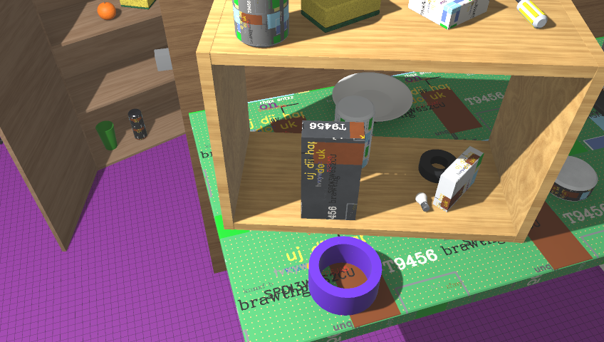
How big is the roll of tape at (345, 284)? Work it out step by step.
Physical span ≈ 11.3 cm
Edges: (345, 236), (345, 315)
Apparent span = 315 - 236 = 79 px
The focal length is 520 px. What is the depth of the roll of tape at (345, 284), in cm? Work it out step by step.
Distance from the camera = focal length * physical span / apparent span = 520 * 11.3 / 79 = 74.4 cm
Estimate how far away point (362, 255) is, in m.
0.779
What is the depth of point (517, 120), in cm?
84.6
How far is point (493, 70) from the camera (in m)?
0.614
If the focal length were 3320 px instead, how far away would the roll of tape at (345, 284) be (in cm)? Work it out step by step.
Distance from the camera = focal length * physical span / apparent span = 3320 * 11.3 / 79 = 474.9 cm
